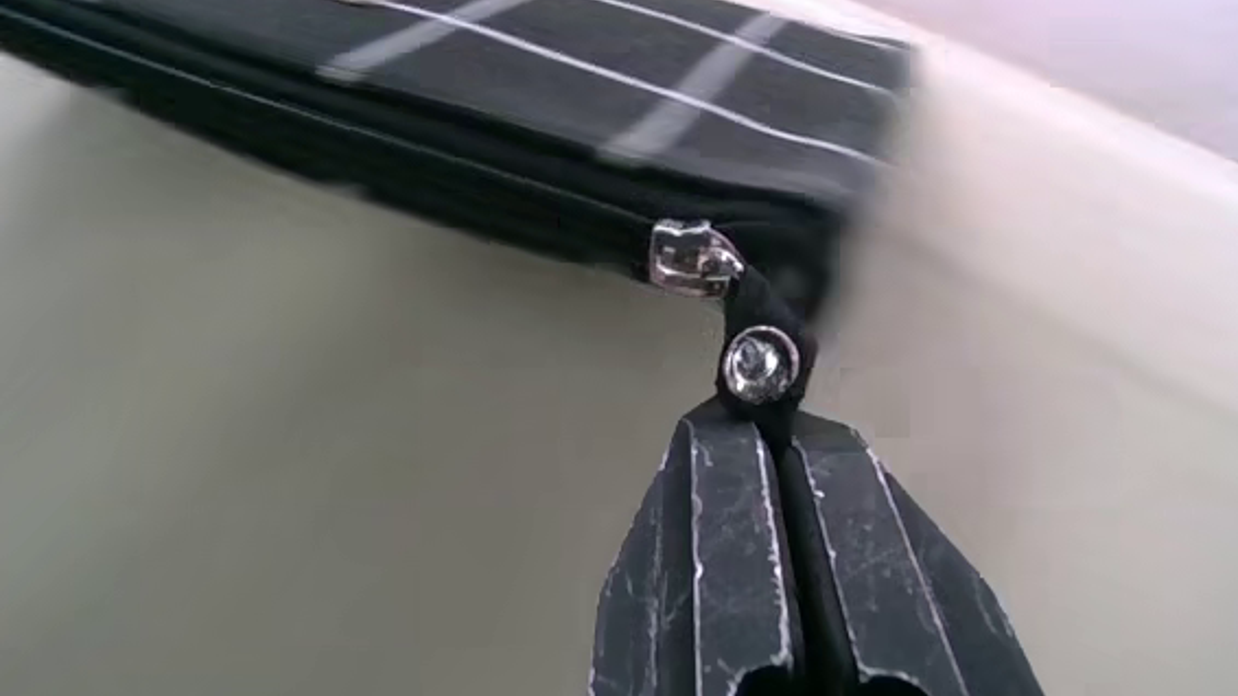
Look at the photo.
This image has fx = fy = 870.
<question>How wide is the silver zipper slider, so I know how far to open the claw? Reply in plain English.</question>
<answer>The true width of the silver zipper slider is 1.1cm.</answer>
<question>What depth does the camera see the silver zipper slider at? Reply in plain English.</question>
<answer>The silver zipper slider has a depth from the camera of 9.5cm.</answer>
